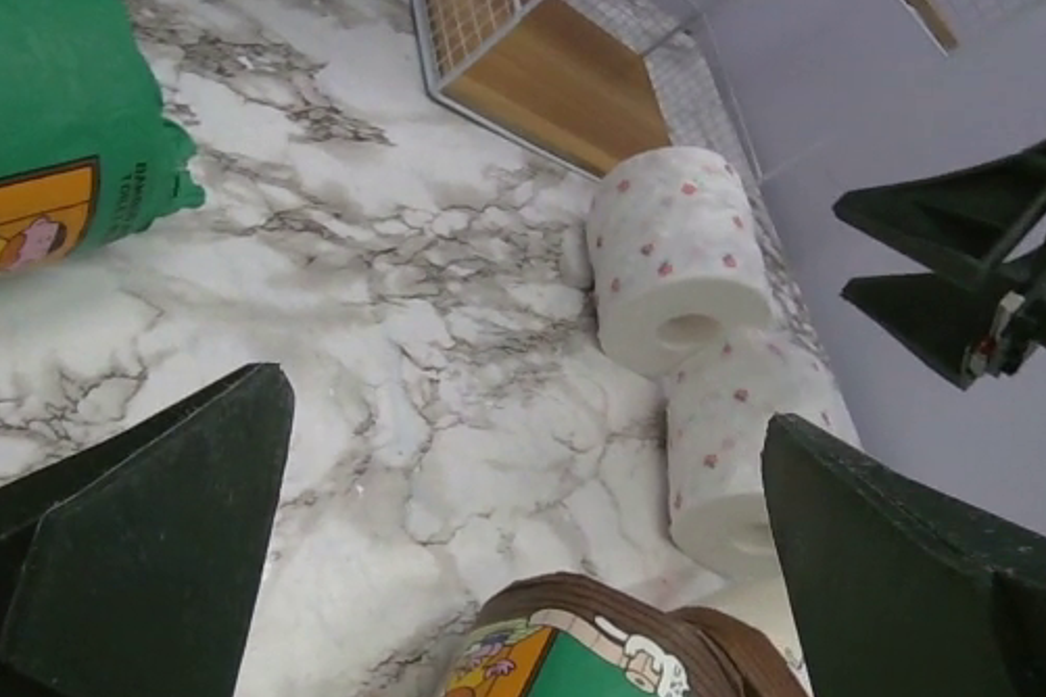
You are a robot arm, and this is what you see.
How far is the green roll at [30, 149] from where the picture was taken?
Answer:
Estimated at 0.217 m.
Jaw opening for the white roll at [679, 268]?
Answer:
Approximately 0.104 m.
